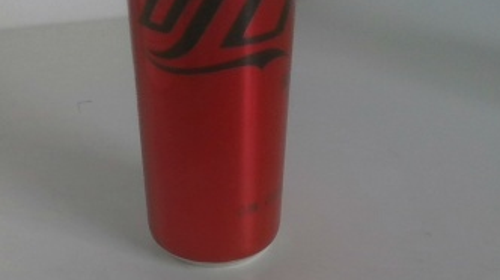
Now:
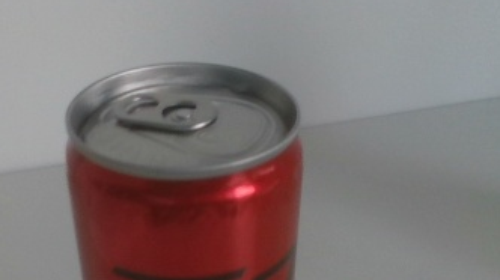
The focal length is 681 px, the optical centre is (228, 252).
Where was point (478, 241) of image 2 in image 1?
[464, 79]
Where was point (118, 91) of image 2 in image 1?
out of view
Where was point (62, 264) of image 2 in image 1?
[96, 89]
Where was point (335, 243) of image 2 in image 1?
[336, 79]
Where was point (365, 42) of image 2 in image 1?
out of view
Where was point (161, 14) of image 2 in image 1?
out of view
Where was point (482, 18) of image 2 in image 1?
out of view
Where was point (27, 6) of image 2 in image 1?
out of view
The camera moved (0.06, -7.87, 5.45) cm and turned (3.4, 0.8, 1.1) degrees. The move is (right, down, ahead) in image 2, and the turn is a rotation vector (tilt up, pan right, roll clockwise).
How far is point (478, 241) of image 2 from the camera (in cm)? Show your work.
In image 1: (464, 79)
Lens distortion: small
With the camera's turn undone = (464, 79) rotated by (-3.4, -0.8, -1.1) degrees = (447, 118)
Disparity in y = 118 - 241 = -123 px
Pixels from centre = 118 - 252 = -134 px
Depth = (focal length · move down - pixels from centre · move ahead) / disparity = (681 · (-7.87) - (-134) · 5.45) / (-123) = (-5359.47 - (-730.3)) / (-123) = -4629.17 / (-123) = 37.6 cm
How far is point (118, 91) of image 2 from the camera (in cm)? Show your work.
In image 1: out of view, so can't triangulate
Depth ≈ 20.0 cm
